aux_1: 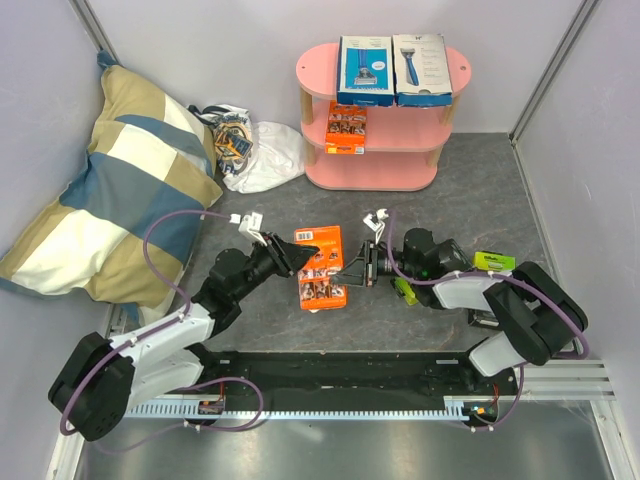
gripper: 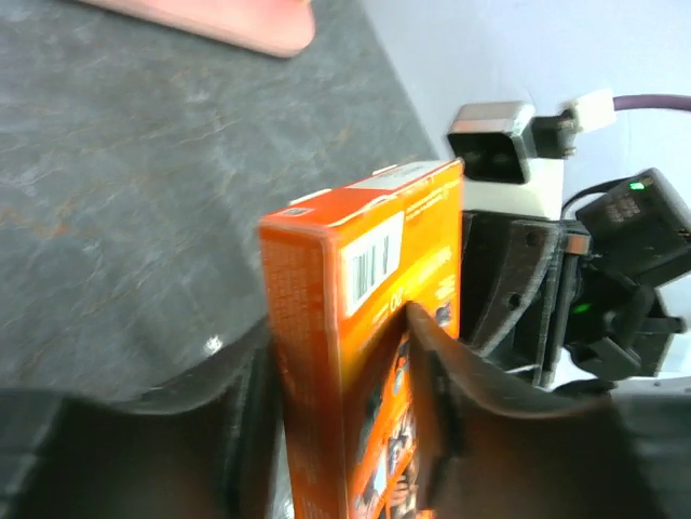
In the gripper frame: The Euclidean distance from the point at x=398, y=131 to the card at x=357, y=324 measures 607 mm.
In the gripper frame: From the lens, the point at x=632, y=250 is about 257 mm away.
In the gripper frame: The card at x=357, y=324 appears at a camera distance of 110 mm.
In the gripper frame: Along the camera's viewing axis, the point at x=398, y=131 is 670 mm out.
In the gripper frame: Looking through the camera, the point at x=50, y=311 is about 230 mm away.
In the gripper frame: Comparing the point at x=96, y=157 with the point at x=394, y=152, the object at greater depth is the point at x=394, y=152.
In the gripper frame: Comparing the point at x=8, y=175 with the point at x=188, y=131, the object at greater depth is the point at x=188, y=131.
